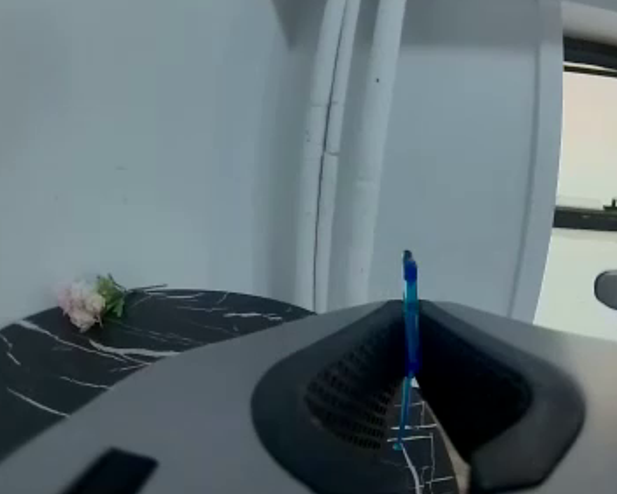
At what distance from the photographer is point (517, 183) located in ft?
2.425

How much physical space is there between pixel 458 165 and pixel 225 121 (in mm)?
869

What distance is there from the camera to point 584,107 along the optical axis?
68.6cm

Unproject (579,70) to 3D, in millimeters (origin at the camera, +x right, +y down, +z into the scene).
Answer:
(1229, -786, 616)

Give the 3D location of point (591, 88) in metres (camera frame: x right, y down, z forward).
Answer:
(1.326, -0.713, 0.629)

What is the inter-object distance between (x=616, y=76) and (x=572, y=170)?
1.882ft

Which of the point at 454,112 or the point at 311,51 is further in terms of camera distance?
the point at 311,51

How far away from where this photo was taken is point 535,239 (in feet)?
2.474

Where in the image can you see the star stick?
[411,331]

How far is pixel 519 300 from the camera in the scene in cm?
84.7

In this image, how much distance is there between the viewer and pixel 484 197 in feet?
2.678

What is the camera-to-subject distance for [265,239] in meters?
1.279

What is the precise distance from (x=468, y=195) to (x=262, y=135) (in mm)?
875

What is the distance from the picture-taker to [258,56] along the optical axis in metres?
0.912

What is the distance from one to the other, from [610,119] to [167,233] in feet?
6.407

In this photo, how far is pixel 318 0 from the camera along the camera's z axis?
91.2 centimetres

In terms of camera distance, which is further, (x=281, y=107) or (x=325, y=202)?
(x=281, y=107)
